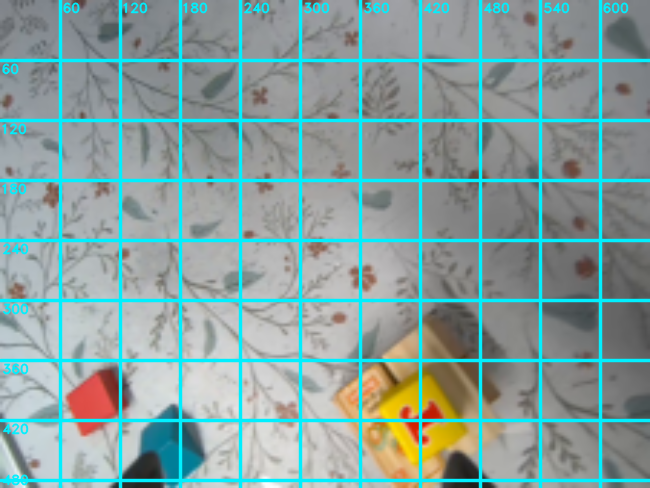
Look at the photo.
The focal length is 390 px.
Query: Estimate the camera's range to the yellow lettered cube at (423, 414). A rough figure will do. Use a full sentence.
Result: The yellow lettered cube at (423, 414) sits 18 centimetres from the camera.
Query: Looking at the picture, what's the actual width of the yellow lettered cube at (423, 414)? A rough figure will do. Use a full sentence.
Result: Measured across, the yellow lettered cube at (423, 414) comes to 3 centimetres.
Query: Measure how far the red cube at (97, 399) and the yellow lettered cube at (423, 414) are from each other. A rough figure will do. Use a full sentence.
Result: The segment joining the red cube at (97, 399) and the yellow lettered cube at (423, 414) has a length of 22 centimetres.
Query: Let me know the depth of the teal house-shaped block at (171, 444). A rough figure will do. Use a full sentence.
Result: From where the picture was taken, the teal house-shaped block at (171, 444) is about 25 centimetres away.
